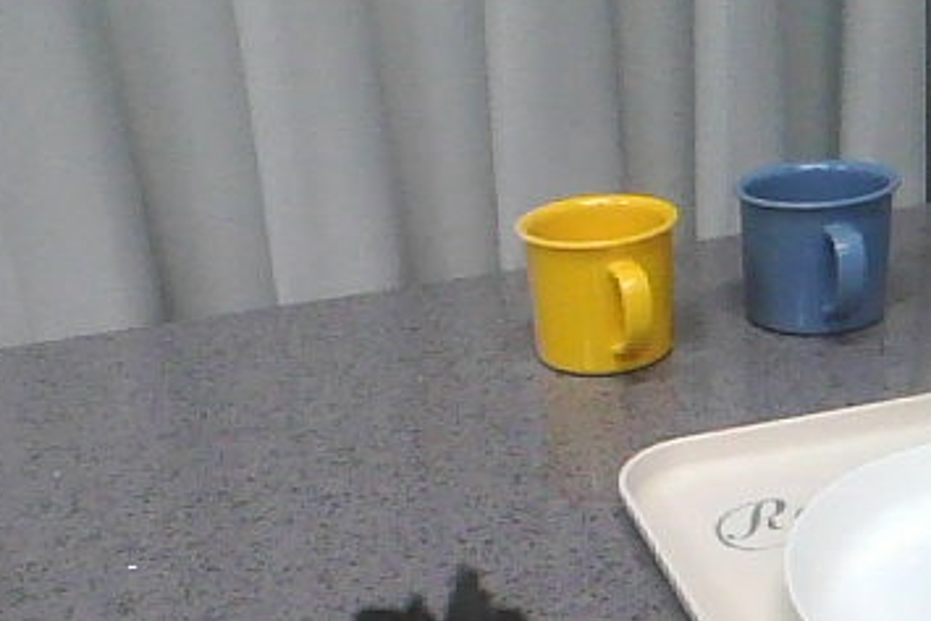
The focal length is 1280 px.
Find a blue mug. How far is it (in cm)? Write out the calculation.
Location: (814, 216)
Opposite edges: (743, 247), (887, 247)
Size in pixels = 887 - 743 = 144 px
Actual size ≈ 6.8 cm
Distance = focal length × actual size / size in pixels = 1280 × 6.8 / 144 = 60.4 cm
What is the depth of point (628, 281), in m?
0.589
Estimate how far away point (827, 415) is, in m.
0.525
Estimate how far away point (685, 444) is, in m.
0.518
